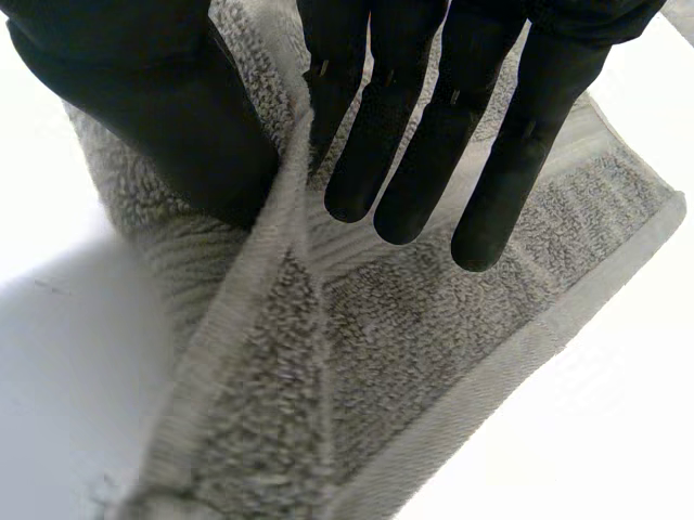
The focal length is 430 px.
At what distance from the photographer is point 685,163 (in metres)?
0.344

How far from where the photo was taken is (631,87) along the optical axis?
369 millimetres

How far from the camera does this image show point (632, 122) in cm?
33.7
